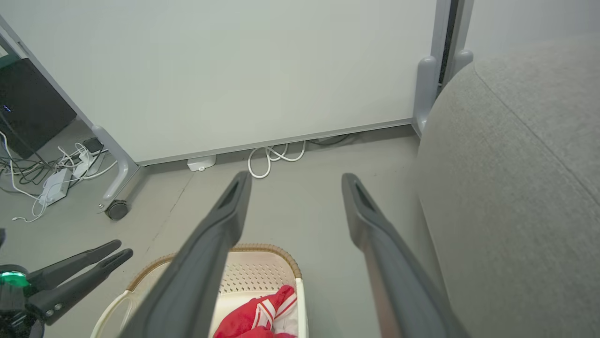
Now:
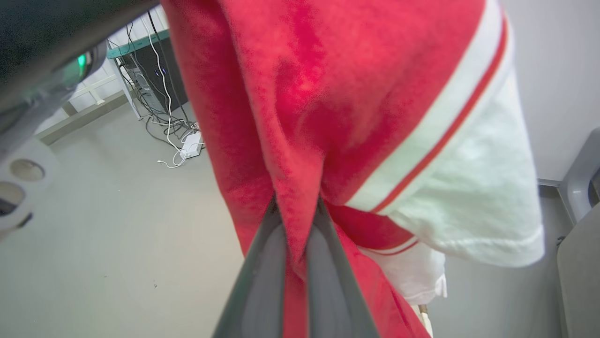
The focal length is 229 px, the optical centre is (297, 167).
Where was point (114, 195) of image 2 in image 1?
out of view
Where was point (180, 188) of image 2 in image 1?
[43, 242]
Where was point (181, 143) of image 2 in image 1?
[41, 189]
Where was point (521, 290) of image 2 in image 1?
[402, 221]
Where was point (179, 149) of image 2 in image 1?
[36, 196]
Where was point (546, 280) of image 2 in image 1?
[419, 206]
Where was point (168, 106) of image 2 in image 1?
[22, 150]
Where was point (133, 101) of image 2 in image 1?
out of view
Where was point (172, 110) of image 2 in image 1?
[29, 152]
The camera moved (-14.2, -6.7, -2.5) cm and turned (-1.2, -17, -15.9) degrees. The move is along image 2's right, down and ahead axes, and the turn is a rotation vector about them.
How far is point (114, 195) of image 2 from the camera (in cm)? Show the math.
Match in image 1: out of view, so can't triangulate
Depth: about 107.3 cm
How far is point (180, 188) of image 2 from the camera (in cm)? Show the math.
Match in image 1: (43, 242)
Lens distortion: too large to triangulate
Depth: about 98.4 cm
